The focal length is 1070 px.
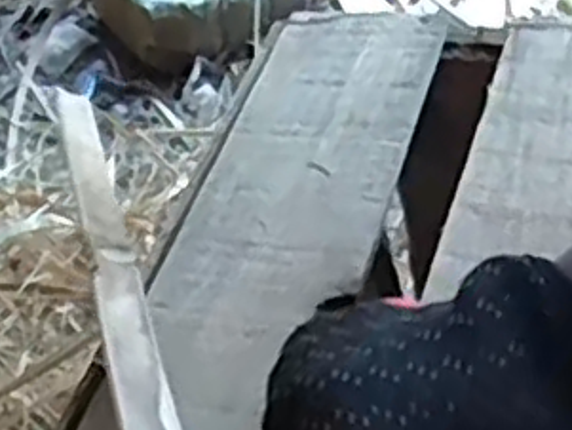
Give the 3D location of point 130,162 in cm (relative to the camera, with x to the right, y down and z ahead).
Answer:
(-15.1, -5.1, 103.0)

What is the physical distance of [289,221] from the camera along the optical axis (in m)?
0.490

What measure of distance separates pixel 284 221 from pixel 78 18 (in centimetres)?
83.9

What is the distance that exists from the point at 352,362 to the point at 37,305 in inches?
22.78

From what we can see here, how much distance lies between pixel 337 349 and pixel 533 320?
0.166 ft

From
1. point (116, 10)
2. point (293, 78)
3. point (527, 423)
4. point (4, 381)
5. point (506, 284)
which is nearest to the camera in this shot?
point (527, 423)

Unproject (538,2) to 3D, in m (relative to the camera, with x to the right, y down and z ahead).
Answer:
(0.292, -0.246, 1.260)

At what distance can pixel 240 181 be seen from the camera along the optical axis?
51.6 cm

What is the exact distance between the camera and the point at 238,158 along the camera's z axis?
52.8 cm

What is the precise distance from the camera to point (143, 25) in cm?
115.6

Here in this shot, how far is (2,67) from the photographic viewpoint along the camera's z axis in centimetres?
120.2

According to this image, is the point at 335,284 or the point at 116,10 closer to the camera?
the point at 335,284

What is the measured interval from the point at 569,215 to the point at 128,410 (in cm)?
21.0

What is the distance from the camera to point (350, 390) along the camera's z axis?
265 mm

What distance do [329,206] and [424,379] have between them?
22.8 centimetres

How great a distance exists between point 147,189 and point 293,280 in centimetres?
53.7

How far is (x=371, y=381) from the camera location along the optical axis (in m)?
0.268

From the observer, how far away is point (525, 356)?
277 millimetres

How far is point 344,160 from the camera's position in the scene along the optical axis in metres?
0.513

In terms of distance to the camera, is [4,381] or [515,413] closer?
[515,413]

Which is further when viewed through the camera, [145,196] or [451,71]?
[145,196]

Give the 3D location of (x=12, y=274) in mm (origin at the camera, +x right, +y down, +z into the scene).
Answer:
(-228, 50, 880)

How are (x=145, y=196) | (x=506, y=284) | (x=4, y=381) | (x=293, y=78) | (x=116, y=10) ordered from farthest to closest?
(x=116, y=10) → (x=145, y=196) → (x=4, y=381) → (x=293, y=78) → (x=506, y=284)
